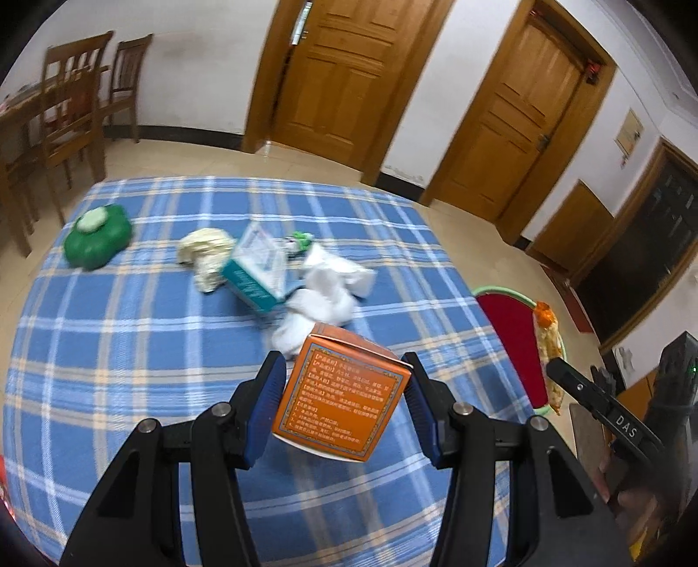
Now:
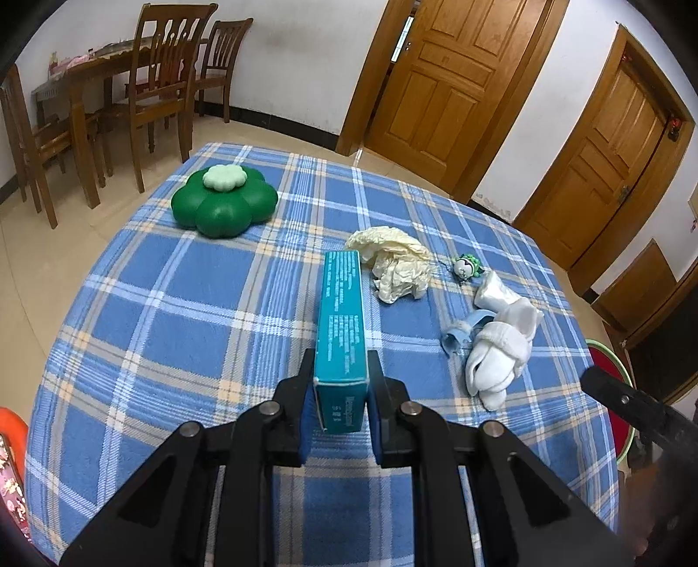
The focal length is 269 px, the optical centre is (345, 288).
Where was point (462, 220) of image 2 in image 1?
[312, 198]
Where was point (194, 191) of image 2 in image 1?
[75, 236]
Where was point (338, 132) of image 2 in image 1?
[242, 131]
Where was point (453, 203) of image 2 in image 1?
[308, 185]
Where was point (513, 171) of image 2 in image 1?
[419, 138]
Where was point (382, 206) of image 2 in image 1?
[226, 206]
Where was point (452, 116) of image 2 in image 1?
[353, 95]
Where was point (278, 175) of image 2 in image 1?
[141, 202]
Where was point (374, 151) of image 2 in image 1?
[280, 143]
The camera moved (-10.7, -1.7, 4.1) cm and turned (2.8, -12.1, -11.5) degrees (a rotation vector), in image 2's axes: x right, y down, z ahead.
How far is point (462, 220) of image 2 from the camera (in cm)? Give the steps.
Same point in image 1: (312, 198)
Lens distortion: too large to triangulate
Depth by eye ~ 34.5 cm
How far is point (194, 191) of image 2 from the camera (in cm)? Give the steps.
Same point in image 1: (75, 236)
Lens distortion: too large to triangulate
Depth by eye ~ 18.9 cm
